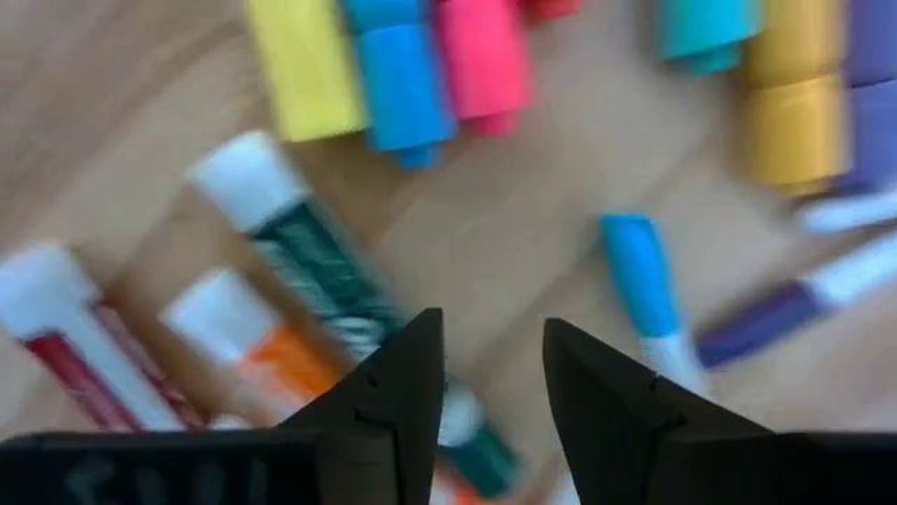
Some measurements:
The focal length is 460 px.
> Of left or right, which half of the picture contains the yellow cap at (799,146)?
Right
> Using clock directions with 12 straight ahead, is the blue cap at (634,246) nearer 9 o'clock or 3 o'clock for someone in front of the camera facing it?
9 o'clock
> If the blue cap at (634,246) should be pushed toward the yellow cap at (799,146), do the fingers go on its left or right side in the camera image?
Left
